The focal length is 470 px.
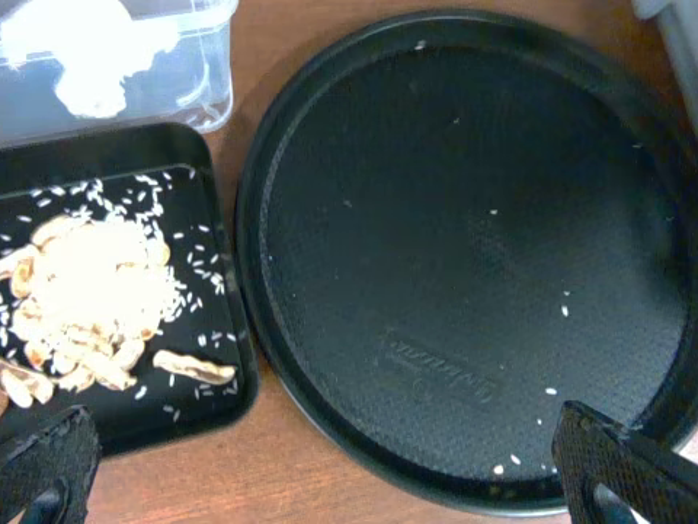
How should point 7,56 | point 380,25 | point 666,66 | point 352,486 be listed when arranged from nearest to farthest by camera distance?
point 7,56 → point 352,486 → point 380,25 → point 666,66

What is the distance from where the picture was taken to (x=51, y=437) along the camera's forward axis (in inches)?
3.06

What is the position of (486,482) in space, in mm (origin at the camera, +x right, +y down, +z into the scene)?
(89, 143, 307)

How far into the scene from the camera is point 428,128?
36.5 centimetres

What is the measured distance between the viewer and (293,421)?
30.0cm

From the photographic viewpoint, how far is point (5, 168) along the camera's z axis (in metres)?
0.28

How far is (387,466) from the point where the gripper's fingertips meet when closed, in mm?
218

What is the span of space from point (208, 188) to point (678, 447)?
1.184 feet

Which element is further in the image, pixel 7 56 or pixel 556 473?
pixel 556 473

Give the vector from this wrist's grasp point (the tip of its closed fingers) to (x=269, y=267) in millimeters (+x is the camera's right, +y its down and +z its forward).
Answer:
(-49, -31, 223)

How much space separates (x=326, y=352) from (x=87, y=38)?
223 millimetres

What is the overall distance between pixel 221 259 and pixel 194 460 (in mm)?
126

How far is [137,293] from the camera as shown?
292 millimetres

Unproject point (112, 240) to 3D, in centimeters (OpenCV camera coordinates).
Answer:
(-15.3, -1.4, 29.8)

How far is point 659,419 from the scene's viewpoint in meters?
0.33

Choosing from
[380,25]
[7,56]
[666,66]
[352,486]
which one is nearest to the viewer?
[7,56]

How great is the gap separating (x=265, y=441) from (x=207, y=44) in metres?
0.24

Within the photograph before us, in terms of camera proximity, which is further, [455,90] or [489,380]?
[455,90]

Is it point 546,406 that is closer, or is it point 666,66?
point 546,406

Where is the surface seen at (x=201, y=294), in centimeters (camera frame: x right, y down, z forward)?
(-9.6, 2.1, 30.4)

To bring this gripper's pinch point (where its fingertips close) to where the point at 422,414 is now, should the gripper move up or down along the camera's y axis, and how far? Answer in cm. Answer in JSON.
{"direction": "down", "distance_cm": 6.6}

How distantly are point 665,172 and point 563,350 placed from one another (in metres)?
0.18

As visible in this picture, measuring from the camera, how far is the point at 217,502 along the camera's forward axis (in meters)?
0.28

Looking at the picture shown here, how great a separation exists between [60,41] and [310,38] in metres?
0.20

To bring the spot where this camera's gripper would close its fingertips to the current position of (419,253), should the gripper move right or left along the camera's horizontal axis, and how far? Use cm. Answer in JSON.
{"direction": "right", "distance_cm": 5.5}

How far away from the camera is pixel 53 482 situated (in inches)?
3.07

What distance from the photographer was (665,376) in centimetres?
34.9
